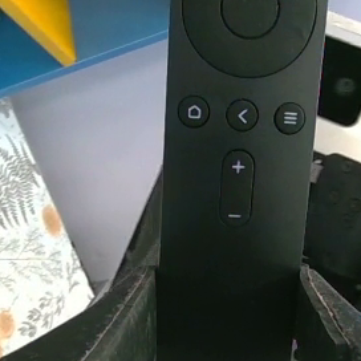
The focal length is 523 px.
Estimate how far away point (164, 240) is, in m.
0.134
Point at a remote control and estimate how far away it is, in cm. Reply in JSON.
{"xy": [239, 159], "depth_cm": 12.9}
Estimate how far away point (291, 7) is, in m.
0.122
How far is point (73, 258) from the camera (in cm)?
69.2
